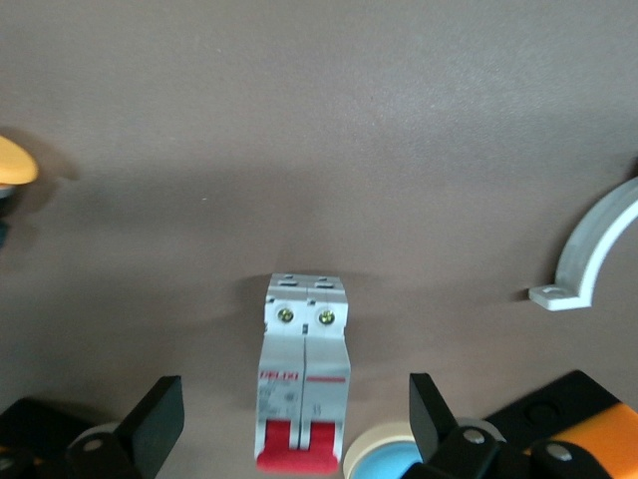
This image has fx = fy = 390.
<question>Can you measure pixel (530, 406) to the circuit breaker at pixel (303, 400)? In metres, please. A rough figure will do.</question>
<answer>about 0.15 metres</answer>
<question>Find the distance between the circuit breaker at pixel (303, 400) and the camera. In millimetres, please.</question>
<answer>about 150 millimetres</answer>
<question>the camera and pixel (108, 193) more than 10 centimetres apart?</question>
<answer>yes</answer>
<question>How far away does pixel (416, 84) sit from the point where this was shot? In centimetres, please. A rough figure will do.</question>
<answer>about 18 centimetres</answer>
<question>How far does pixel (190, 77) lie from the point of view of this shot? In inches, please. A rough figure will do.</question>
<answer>about 7 inches</answer>
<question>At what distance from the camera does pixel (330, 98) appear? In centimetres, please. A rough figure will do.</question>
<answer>about 18 centimetres</answer>
